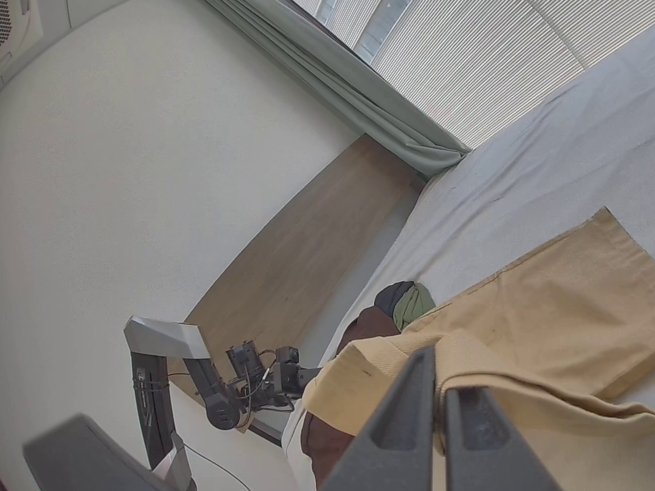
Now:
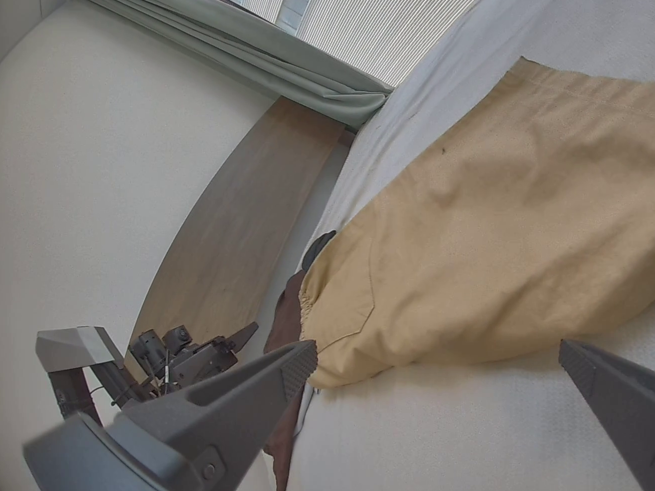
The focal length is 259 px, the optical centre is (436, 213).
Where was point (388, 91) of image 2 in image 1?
[464, 152]
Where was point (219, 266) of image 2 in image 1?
[286, 276]
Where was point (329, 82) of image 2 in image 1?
[413, 132]
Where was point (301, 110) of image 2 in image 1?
[381, 150]
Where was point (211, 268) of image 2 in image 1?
[279, 277]
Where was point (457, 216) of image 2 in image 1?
[542, 320]
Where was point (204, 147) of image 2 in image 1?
[290, 165]
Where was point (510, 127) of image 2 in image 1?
[587, 269]
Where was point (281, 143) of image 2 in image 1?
[360, 178]
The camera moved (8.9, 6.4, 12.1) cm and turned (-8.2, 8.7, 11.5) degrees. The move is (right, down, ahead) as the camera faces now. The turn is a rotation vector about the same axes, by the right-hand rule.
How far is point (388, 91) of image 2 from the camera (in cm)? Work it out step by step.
Match in image 1: (464, 152)
Lens distortion: too large to triangulate
Depth by eye ≈ 117.0 cm
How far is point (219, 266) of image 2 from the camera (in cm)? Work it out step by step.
Match in image 1: (286, 276)
Lens distortion: too large to triangulate
Depth by eye ≈ 73.7 cm
